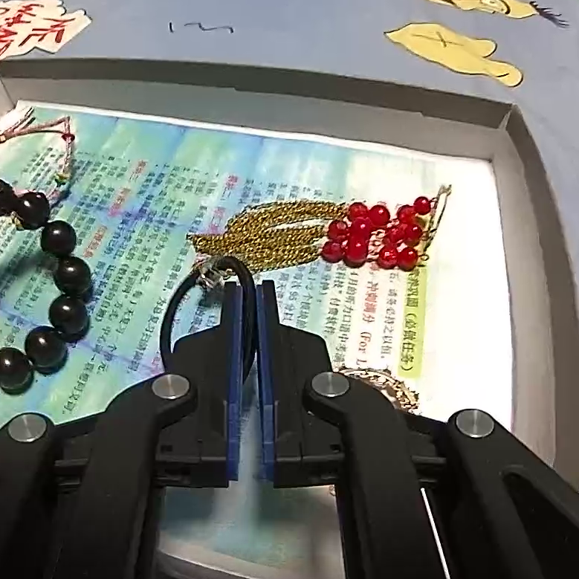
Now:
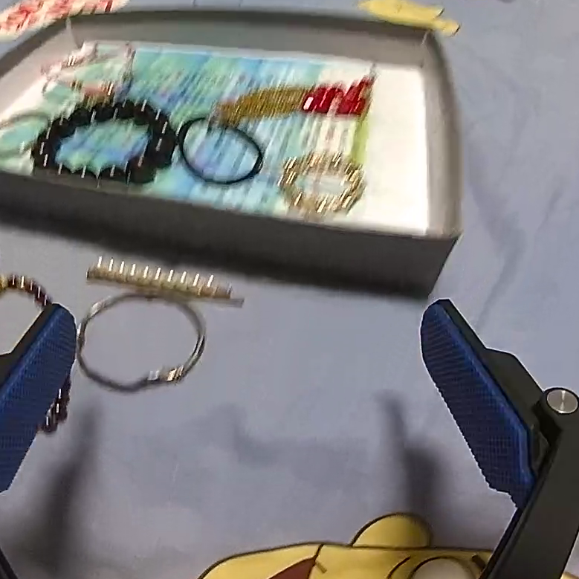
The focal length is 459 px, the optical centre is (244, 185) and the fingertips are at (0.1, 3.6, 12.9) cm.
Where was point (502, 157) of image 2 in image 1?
out of view
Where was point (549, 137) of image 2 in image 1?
out of view
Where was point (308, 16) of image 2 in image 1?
[330, 78]
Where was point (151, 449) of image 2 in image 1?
out of view
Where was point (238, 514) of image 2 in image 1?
out of view
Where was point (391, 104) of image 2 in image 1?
[457, 237]
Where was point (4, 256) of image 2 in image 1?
out of view
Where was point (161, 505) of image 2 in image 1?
out of view
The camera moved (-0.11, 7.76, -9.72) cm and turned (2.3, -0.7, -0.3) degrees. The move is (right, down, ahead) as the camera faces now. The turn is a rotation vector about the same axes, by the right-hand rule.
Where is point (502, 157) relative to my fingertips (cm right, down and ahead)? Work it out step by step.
Same point in image 1: out of view, so can't triangulate
Estimated depth ≈ 22.6 cm
Right of the camera ≈ 14.3 cm
Down from the camera ≈ -1.6 cm
Offset = (right, down, depth) - fingertips = (14.3, -1.6, 22.6) - (0.1, 3.6, 12.9) = (14.2, -5.2, 9.7) cm
If I closed now, would that point be between the fingertips? no
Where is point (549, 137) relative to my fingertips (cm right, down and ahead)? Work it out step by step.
Same point in image 1: out of view, so can't triangulate
Estimated depth ≈ 23.9 cm
Right of the camera ≈ 19.1 cm
Down from the camera ≈ -3.0 cm
Offset = (right, down, depth) - fingertips = (19.1, -3.0, 23.9) - (0.1, 3.6, 12.9) = (19.0, -6.6, 11.0) cm
If I closed now, would that point be between the fingertips? no
